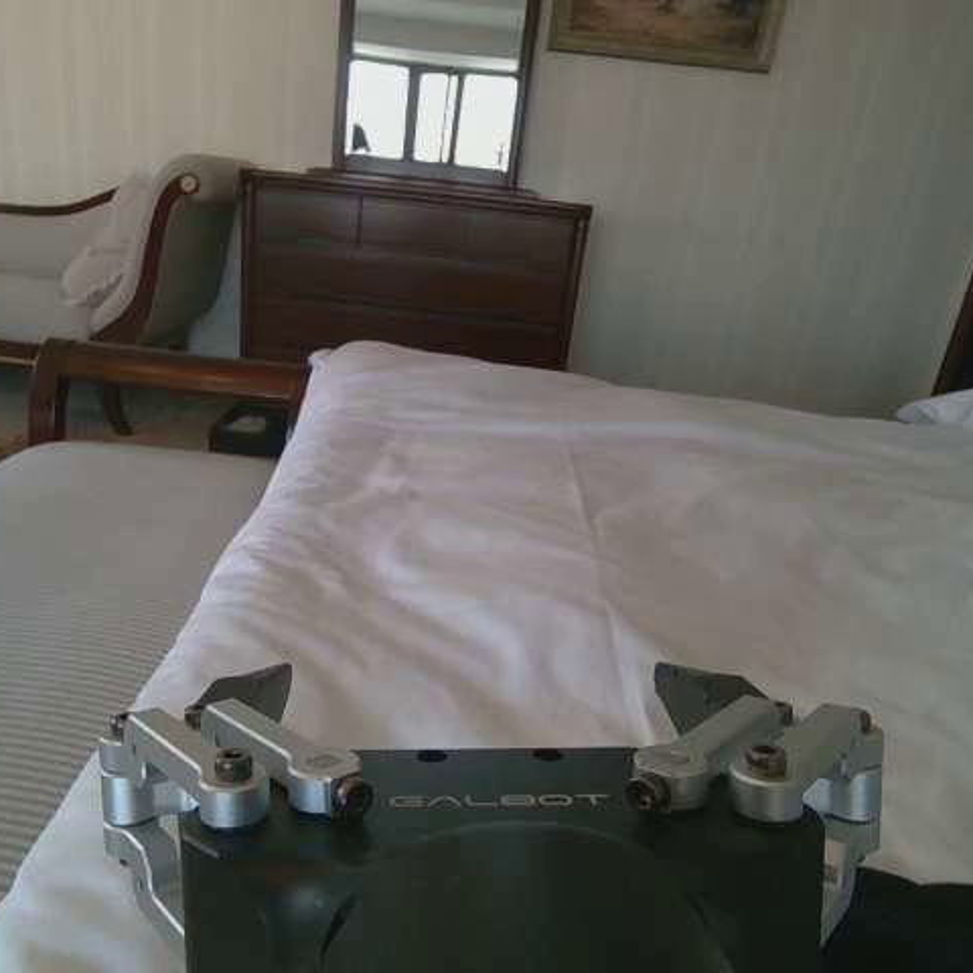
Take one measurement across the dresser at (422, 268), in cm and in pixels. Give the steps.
Actual size ≈ 110.8 cm
Edges: (243, 263), (578, 273)
Size in pixels = √((578 − 243)² + (273 − 263)²) = 335 px
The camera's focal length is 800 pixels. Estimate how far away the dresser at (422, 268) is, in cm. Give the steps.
Distance = focal length × actual size / size in pixels = 800 × 110.8 / 335 = 264.6 cm
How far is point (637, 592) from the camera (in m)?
0.597
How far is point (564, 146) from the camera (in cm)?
292.2
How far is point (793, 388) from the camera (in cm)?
319.6
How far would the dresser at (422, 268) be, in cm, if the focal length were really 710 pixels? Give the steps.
Distance = focal length × actual size / size in pixels = 710 × 110.8 / 335 = 234.8 cm
